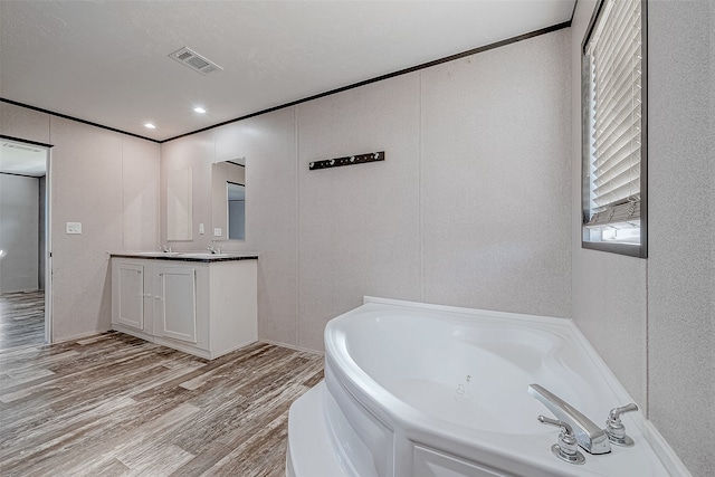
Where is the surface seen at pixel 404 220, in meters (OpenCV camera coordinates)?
(0.37, -0.14, 2.32)

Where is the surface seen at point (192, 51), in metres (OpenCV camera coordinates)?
(-1.15, -1.31, 2.09)

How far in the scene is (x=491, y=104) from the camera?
79.4 inches

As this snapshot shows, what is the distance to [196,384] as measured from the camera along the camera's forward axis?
2193mm

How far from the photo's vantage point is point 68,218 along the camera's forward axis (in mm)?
3219

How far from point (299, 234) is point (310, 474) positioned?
6.70ft

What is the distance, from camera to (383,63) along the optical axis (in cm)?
226

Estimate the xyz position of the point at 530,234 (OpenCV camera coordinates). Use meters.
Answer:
(1.10, -0.03, 1.91)

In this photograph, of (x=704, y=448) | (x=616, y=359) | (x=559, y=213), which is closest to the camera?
(x=704, y=448)

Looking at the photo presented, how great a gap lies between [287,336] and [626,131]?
9.24ft

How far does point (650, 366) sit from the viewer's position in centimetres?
79

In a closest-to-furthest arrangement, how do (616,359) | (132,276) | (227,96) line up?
1. (616,359)
2. (227,96)
3. (132,276)

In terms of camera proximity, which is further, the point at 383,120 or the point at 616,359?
the point at 383,120

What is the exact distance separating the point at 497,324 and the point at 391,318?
0.66 m

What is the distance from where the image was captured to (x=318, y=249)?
2736 mm

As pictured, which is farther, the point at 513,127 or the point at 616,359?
the point at 513,127

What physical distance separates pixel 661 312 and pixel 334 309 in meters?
2.18

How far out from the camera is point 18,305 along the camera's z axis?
470 centimetres

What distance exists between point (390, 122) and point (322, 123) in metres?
0.69

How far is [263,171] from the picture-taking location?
3100 mm

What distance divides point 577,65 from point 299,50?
1733 millimetres

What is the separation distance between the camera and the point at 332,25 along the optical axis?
1854mm
